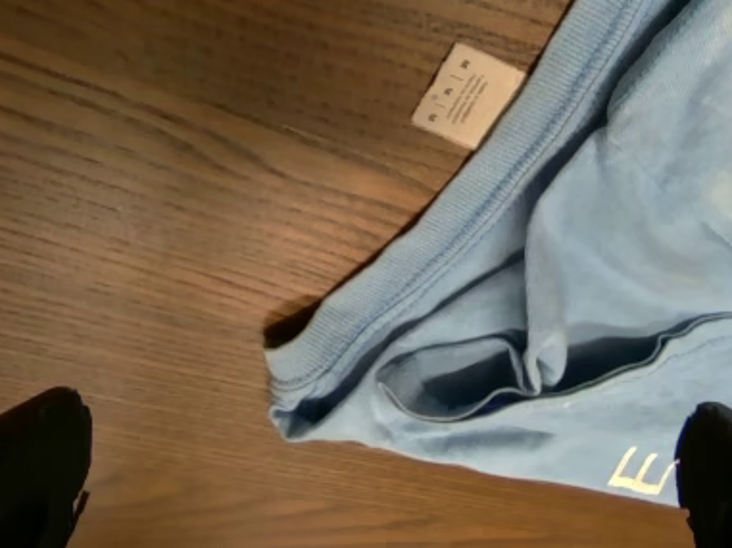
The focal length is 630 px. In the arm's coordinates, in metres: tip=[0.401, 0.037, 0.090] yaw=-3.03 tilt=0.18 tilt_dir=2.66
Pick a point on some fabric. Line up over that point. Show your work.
Fabric: pixel (707, 237)
Spot straight below the gripper: (334, 141)
Error right in the image ≈ 0.120 m
Error up in the image ≈ -0.037 m
Image right, in the arm's axes = (cos(yaw), sin(yaw)) = (cos(-3.03), sin(-3.03)) = (-0.994, -0.111)
Image up, in the arm's axes = (-sin(yaw), cos(yaw)) = (0.111, -0.994)
Move = error right × image right + error up × image up = 0.120 × (-0.994, -0.111) + (-0.037) × (0.111, -0.994) = (-0.123, 0.023) m
Target = tip + move = (0.401, 0.037) + (-0.123, 0.023) = (0.278, 0.060) m
Length of the move = √((-0.123)² + 0.023²) = 0.125 m
Lined up before moving (within 0.02 m)? 0.125 ≥ 0.02, so no
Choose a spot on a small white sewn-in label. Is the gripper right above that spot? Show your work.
Small white sewn-in label: pixel (469, 95)
Spot straight below the gripper: (334, 141)
Error right in the image ≈ 0.039 m
Error up in the image ≈ 0.013 m
Image right, in the arm's axes = (cos(yaw), sin(yaw)) = (cos(-3.03), sin(-3.03)) = (-0.994, -0.111)
Image up, in the arm's axes = (-sin(yaw), cos(yaw)) = (0.111, -0.994)
Move = error right × image right + error up × image up = 0.039 × (-0.994, -0.111) + 0.013 × (0.111, -0.994) = (-0.037, -0.017) m
Target = tip + move = (0.401, 0.037) + (-0.037, -0.017) = (0.364, 0.020) m
Length of the move = √((-0.037)² + (-0.017)²) = 0.041 m
Lined up (within 0.02 m)? 0.041 ≥ 0.02, so no
